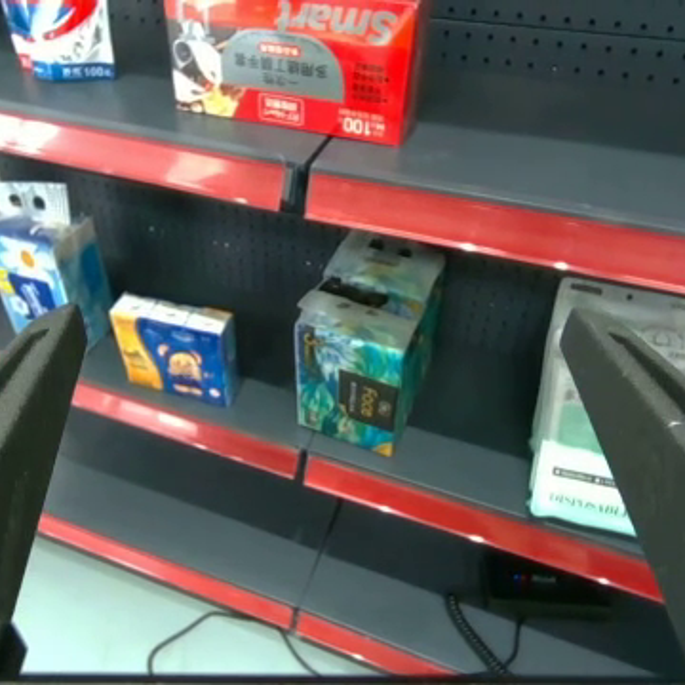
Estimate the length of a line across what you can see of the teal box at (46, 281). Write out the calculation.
Physical size ≈ 15.0 cm
Edge pixels: (0, 294), (103, 266)
Size in pixels = √((103 − 0)² + (294 − 266)²) = 107 px
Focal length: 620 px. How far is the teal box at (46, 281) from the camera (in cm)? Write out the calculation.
Depth = focal length × physical size ÷ size in pixels = 620 × 15.0 ÷ 107 = 86.9 cm
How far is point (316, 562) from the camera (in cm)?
106.3
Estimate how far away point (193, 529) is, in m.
1.102
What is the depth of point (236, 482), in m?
1.172
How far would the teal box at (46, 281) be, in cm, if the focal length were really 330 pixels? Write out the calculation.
Depth = focal length × physical size ÷ size in pixels = 330 × 15.0 ÷ 107 = 46.3 cm
